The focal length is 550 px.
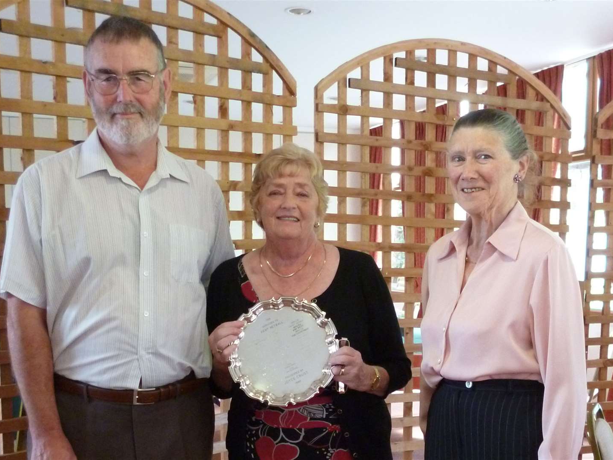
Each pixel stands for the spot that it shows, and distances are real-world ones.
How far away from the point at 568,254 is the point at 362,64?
1.65 m

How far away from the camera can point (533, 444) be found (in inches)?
56.2

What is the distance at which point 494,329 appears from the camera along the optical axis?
145 cm

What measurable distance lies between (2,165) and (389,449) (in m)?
1.74

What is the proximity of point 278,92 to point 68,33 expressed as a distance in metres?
3.88

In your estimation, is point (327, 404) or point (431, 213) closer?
point (327, 404)

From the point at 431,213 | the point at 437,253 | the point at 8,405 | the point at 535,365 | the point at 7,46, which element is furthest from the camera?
the point at 7,46

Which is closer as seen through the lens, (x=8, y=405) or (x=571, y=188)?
(x=8, y=405)

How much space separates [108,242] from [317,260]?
640mm

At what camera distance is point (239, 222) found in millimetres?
9292

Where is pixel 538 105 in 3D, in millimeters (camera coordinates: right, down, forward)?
(1306, -701, 3107)

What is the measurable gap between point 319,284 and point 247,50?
4.28 feet

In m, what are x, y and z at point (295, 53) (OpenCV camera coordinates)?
(-0.10, -1.69, 5.32)

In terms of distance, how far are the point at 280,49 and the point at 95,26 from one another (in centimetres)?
312

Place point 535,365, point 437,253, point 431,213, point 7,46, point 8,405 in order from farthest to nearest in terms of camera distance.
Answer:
point 7,46 → point 431,213 → point 8,405 → point 437,253 → point 535,365

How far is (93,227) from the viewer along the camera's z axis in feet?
5.05

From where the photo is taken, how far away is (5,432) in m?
2.13

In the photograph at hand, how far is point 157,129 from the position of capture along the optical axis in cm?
163

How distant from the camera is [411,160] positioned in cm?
320

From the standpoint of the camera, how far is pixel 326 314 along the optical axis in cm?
167

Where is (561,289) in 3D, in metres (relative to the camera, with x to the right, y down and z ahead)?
(0.63, 0.15, 1.36)

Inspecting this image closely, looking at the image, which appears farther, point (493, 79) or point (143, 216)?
point (493, 79)

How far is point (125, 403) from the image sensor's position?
1531 mm
